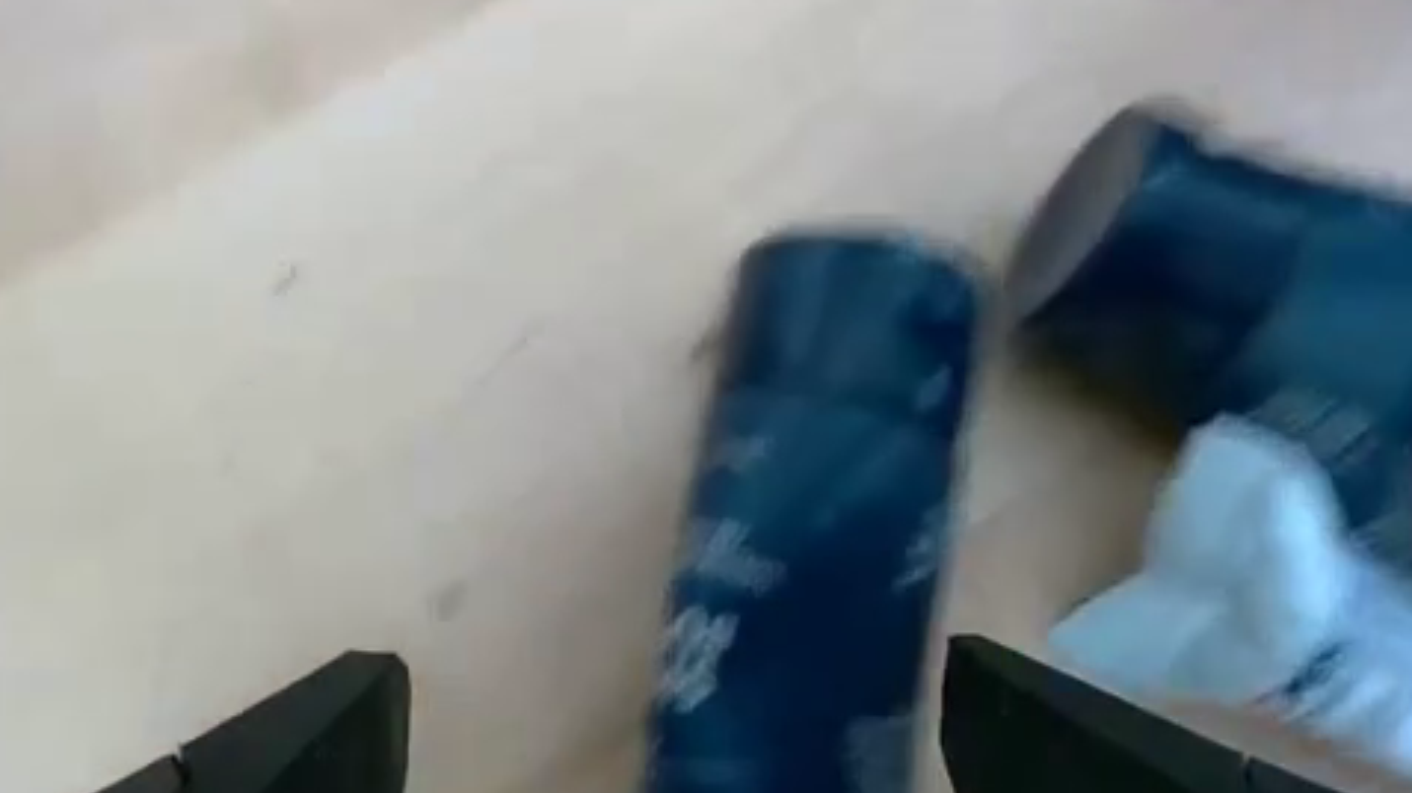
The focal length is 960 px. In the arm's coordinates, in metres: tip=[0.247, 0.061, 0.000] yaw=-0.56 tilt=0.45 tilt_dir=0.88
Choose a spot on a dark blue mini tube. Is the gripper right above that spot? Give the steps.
Dark blue mini tube: pixel (794, 611)
Going straight down, the gripper lands at: (669, 668)
Offset right in the image ≈ 0.014 m
Offset up in the image ≈ 0.006 m
Image right, in the arm's axes = (cos(yaw), sin(yaw)) = (cos(-0.56), sin(-0.56)) = (0.847, -0.531)
Image up, in the arm's axes = (-sin(yaw), cos(yaw)) = (0.531, 0.847)
Move = offset right * image right + offset up * image up = 0.014 * (0.847, -0.531) + 0.006 * (0.531, 0.847) = (0.015, -0.002) m
Goal = tip + move = (0.247, 0.061) + (0.015, -0.002) = (0.262, 0.059) m
Length of the move = sqrt(0.015^2 + (-0.002)^2) = 0.015 m
Lined up (within 0.02 m)? 0.015 < 0.02, so yes
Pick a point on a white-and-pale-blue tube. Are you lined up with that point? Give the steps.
White-and-pale-blue tube: pixel (1286, 599)
Going straight down, the gripper lands at: (669, 668)
Offset right in the image ≈ 0.077 m
Offset up in the image ≈ 0.007 m
Image right, in the arm's axes = (cos(yaw), sin(yaw)) = (cos(-0.56), sin(-0.56)) = (0.847, -0.531)
Image up, in the arm's axes = (-sin(yaw), cos(yaw)) = (0.531, 0.847)
Move = offset right * image right + offset up * image up = 0.077 * (0.847, -0.531) + 0.007 * (0.531, 0.847) = (0.069, -0.035) m
Goal = tip + move = (0.247, 0.061) + (0.069, -0.035) = (0.316, 0.026) m
Length of the move = sqrt(0.069^2 + (-0.035)^2) = 0.077 m
Lined up (within 0.02 m)? 0.077 >= 0.02, so no
